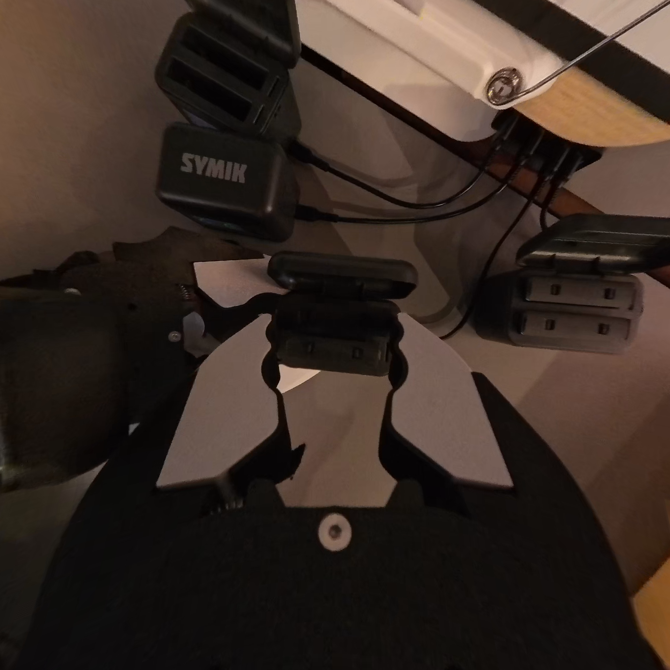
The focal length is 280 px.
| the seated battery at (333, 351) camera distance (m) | 0.147 |
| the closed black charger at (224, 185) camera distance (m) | 0.161 |
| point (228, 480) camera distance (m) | 0.062 |
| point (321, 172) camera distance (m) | 0.214 |
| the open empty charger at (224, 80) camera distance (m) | 0.165 |
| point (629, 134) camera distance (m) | 0.113 |
